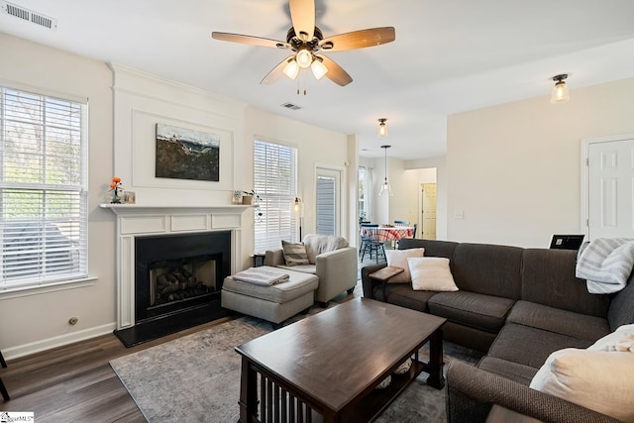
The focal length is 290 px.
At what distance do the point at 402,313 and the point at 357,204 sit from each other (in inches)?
148

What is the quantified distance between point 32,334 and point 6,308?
0.31m

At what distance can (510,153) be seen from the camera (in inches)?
159

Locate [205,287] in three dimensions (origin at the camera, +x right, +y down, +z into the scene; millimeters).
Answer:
(-1484, 1016, 3904)

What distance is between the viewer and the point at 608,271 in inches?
82.4

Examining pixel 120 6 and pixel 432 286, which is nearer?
pixel 120 6

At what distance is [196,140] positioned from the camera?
144 inches

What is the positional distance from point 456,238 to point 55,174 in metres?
4.96

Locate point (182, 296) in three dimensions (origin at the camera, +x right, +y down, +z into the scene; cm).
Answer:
(-167, 106, 366)

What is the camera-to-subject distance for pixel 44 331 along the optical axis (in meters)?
2.64

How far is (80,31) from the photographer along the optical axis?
242cm

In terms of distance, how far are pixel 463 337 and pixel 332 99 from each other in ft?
10.3

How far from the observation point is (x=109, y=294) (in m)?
3.02

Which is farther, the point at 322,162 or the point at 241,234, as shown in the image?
the point at 322,162

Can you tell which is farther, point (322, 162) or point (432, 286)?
point (322, 162)

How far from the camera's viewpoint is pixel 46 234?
268 cm

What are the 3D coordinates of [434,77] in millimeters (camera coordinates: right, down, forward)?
(1300, -1481, 3246)

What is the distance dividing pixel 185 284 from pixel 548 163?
16.1ft

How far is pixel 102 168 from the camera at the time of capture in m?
2.96

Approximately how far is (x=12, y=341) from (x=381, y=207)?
7921mm

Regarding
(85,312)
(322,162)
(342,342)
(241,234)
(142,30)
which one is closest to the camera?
(342,342)

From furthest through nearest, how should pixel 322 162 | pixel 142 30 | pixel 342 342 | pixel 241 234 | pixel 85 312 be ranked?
1. pixel 322 162
2. pixel 241 234
3. pixel 85 312
4. pixel 142 30
5. pixel 342 342

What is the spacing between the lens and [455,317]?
2.45m
